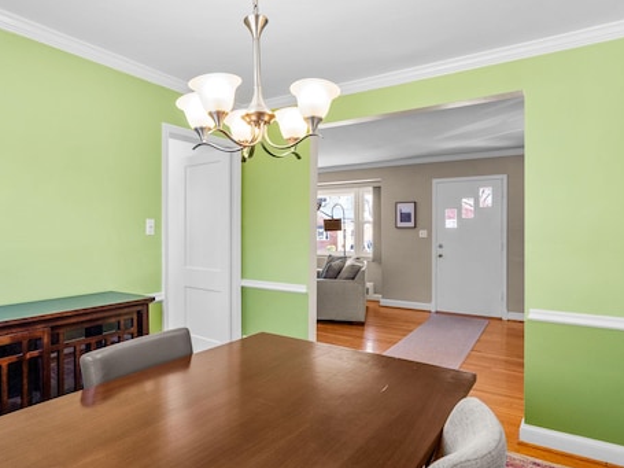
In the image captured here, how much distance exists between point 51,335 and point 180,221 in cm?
209

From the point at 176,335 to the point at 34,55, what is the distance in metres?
1.87

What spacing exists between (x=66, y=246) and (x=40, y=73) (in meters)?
1.01

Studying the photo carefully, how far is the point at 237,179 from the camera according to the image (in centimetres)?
349

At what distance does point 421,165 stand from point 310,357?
543 cm

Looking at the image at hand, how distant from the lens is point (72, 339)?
206 centimetres

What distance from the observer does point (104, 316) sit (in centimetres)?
213

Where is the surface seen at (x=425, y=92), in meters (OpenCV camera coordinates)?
(0.77, -0.97, 2.94)

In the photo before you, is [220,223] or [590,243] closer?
[590,243]

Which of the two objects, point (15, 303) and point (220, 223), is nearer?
point (15, 303)

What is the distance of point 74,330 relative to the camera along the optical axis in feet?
6.61

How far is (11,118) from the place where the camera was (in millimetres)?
2135

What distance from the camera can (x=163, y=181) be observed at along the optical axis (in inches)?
118

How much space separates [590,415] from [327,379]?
189cm

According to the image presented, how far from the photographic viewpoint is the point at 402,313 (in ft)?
20.5

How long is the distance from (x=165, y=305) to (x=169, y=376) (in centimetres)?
173

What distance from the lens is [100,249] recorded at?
2.57m

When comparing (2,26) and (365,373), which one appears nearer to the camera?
(365,373)

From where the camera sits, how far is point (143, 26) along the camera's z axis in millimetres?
2262

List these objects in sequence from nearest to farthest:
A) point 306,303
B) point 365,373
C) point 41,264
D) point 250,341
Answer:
point 365,373 → point 250,341 → point 41,264 → point 306,303

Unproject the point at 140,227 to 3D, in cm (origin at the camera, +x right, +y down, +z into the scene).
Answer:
(-123, -5, 284)

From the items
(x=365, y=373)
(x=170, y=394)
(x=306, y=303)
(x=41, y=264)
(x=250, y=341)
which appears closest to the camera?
(x=170, y=394)

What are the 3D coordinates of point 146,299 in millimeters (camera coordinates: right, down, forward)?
(-990, 393, 2344)
